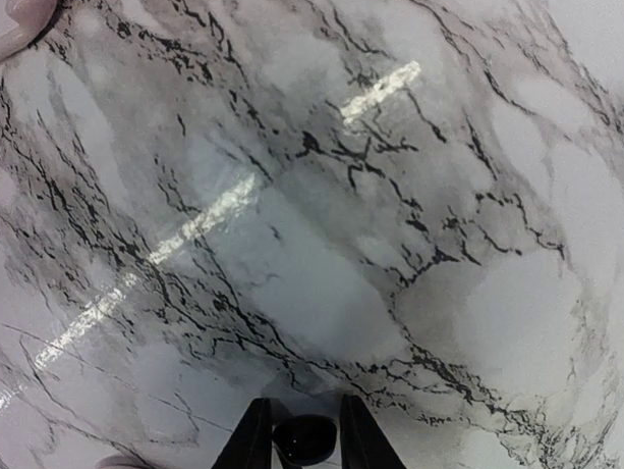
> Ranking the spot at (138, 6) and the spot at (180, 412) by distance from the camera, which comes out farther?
spot at (180, 412)
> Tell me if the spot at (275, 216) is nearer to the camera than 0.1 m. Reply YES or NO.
YES
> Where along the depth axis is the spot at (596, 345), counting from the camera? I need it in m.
0.09
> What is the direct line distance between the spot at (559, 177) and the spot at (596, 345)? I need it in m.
0.07
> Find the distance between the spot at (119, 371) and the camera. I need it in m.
0.09
